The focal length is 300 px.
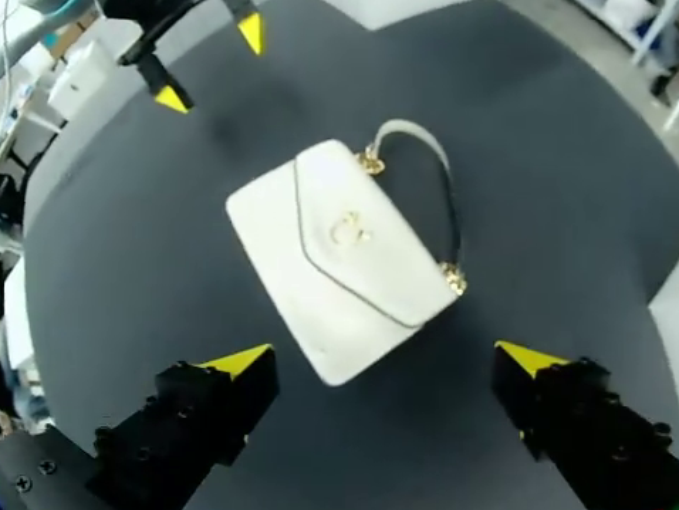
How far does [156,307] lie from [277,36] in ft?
1.550

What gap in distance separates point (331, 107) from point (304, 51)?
14.3 centimetres

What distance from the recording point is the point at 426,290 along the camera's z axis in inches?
9.14

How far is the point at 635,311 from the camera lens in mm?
227

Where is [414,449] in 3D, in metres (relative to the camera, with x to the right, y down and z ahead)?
(0.067, 0.198, 0.251)

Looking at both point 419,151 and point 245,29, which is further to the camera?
point 419,151

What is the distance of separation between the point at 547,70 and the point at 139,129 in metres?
0.708

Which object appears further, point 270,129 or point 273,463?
point 270,129

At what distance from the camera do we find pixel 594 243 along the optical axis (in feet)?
0.845

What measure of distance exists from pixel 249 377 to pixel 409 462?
0.254 metres

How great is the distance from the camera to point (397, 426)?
26.0cm

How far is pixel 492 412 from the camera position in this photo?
245 mm

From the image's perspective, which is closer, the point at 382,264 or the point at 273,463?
the point at 382,264

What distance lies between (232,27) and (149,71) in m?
0.395

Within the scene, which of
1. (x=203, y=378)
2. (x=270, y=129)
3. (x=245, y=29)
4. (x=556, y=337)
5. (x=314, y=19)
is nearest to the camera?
(x=203, y=378)

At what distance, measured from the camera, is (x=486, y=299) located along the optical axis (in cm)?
27.3

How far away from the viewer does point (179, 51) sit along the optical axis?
1.590 ft

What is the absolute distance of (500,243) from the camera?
0.924 feet

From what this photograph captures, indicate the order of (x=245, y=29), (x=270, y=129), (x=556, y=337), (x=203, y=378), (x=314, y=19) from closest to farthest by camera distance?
(x=203, y=378), (x=245, y=29), (x=556, y=337), (x=270, y=129), (x=314, y=19)

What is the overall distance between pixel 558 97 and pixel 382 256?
0.363 m

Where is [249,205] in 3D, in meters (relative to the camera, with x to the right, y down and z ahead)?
(-0.086, -0.046, 0.275)

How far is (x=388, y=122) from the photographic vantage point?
1.066ft

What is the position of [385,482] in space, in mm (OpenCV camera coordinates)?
(38, 239, 247)
